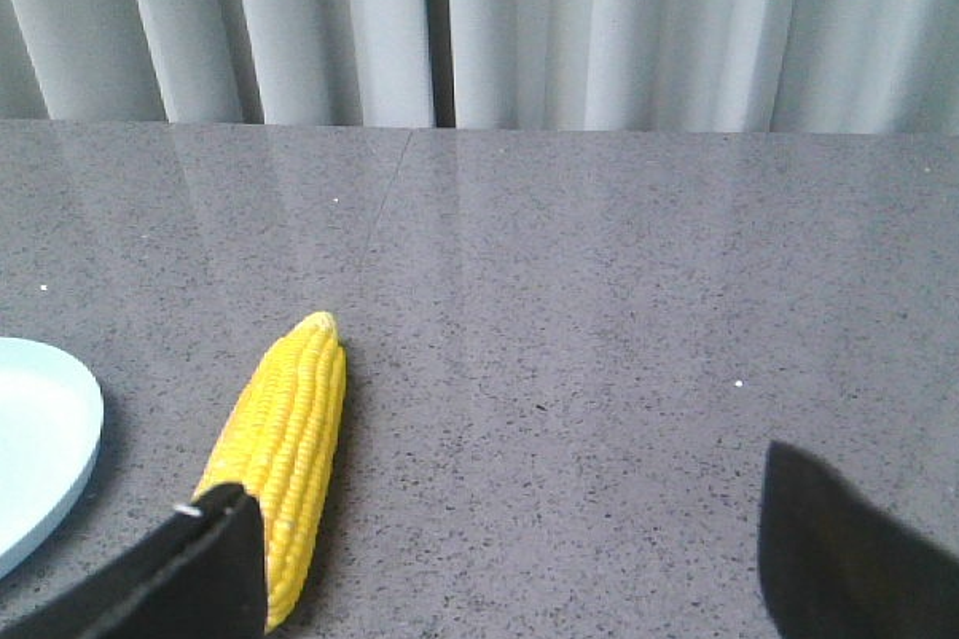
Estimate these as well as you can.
The straight-line distance between the gripper tips and the corn is 22 centimetres.
In the photo, the plate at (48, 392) is found to the left of the gripper.
Along the tool axis, the plate sits beyond the tool tip by 26 centimetres.
